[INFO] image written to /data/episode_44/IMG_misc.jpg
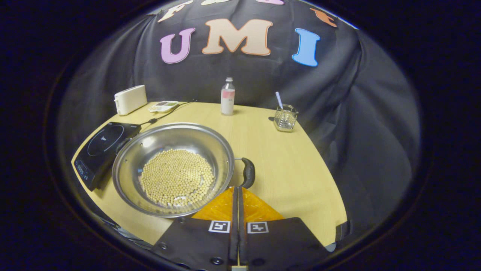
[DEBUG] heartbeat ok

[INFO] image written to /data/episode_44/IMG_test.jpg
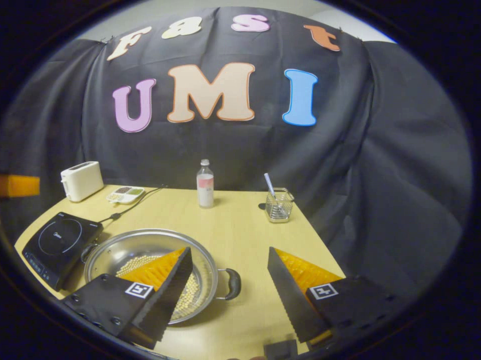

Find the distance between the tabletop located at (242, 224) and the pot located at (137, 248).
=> ~33.0 centimetres
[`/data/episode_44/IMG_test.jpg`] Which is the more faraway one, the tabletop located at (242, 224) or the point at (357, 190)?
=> the point at (357, 190)
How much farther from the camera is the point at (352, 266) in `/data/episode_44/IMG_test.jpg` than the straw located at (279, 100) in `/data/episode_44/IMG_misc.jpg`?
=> 13.9 centimetres
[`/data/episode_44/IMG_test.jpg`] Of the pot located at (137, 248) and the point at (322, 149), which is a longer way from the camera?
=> the point at (322, 149)
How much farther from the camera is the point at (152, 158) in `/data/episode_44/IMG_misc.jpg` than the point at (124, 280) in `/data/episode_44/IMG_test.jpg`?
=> 20.8 centimetres
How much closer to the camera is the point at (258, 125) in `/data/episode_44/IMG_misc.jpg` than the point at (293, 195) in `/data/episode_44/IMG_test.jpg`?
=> 26.9 centimetres
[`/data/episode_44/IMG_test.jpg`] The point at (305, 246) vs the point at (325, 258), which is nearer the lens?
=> the point at (325, 258)
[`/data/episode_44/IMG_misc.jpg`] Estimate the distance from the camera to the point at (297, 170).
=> ~30.6 centimetres
